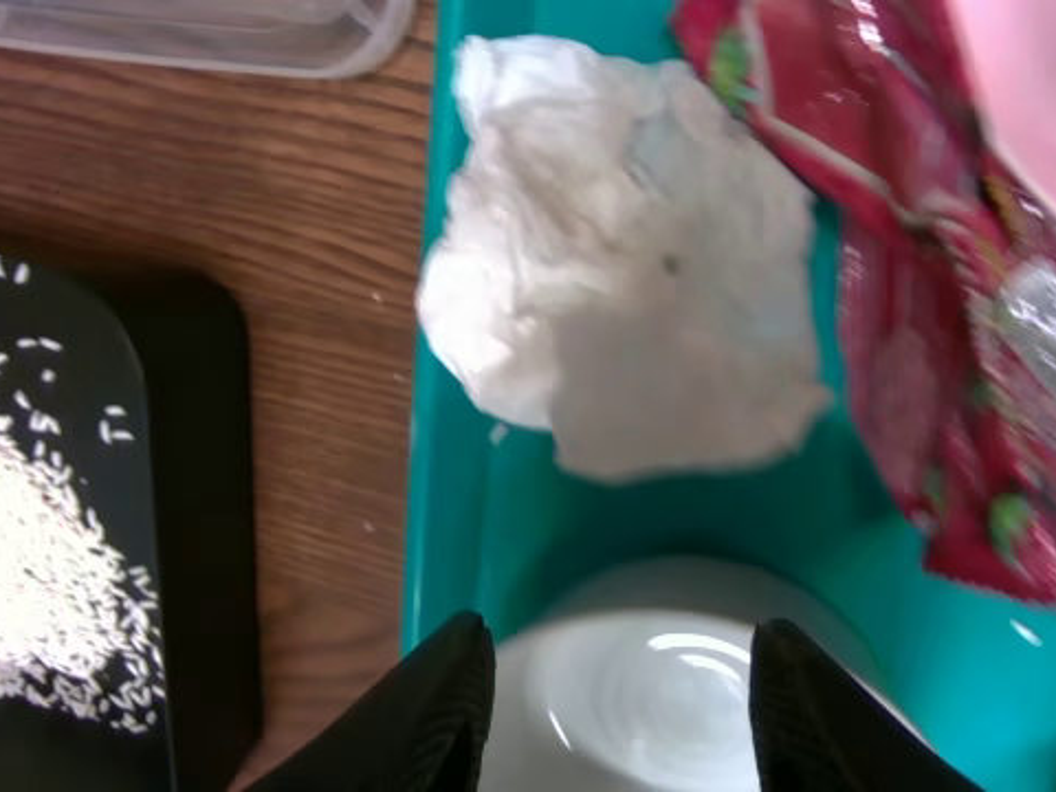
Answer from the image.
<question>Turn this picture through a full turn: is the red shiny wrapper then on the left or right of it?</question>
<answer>Right.</answer>
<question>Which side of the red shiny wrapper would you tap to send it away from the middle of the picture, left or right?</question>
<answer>Left.</answer>
